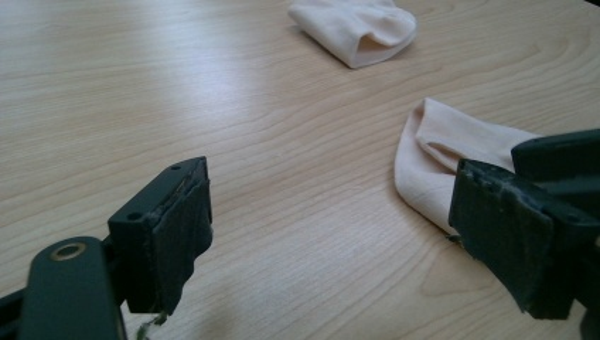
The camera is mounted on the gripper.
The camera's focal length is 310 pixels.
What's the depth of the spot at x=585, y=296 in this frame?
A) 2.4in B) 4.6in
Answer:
A
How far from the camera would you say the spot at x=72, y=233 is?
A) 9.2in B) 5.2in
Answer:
B
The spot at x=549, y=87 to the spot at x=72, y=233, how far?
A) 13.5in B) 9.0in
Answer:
A
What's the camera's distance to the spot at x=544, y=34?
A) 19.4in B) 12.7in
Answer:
B
